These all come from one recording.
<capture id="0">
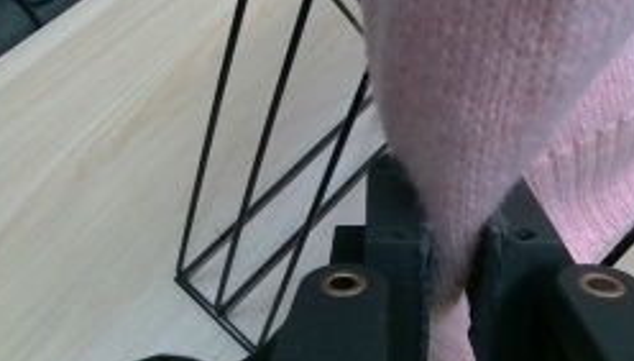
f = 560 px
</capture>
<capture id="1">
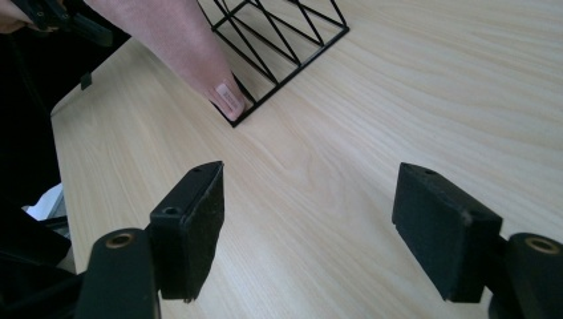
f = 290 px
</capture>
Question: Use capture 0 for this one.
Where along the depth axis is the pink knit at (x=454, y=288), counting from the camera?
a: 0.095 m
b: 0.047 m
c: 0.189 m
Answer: a

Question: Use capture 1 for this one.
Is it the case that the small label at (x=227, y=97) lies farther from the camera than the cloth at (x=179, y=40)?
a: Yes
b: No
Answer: a

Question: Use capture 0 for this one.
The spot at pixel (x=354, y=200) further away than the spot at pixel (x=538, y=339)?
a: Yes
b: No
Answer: a

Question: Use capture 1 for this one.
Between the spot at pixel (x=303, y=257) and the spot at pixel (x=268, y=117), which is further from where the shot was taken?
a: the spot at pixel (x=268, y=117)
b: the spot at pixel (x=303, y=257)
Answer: a

